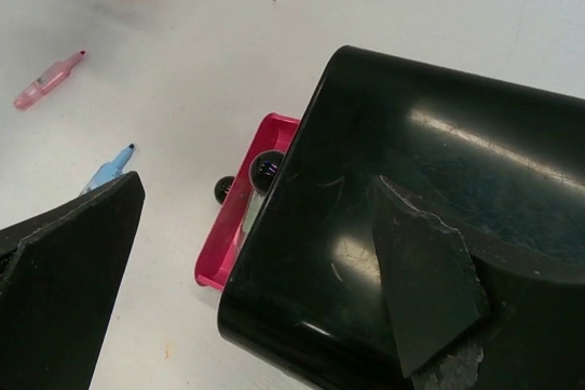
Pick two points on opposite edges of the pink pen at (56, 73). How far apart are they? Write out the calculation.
True size ≈ 11.7 cm
Edge pixels: (17, 108), (83, 50)
Apparent size = √((83 - 17)² + (108 - 50)²) = 88 px
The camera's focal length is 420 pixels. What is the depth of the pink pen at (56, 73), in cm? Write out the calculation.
Distance from the camera = focal length · true size / apparent size = 420 · 11.7 / 88 = 55.8 cm
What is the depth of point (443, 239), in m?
0.089
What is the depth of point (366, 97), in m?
0.242
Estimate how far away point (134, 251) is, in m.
0.441
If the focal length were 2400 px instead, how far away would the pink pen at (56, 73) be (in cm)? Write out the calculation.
Distance from the camera = focal length · true size / apparent size = 2400 · 11.7 / 88 = 319.1 cm
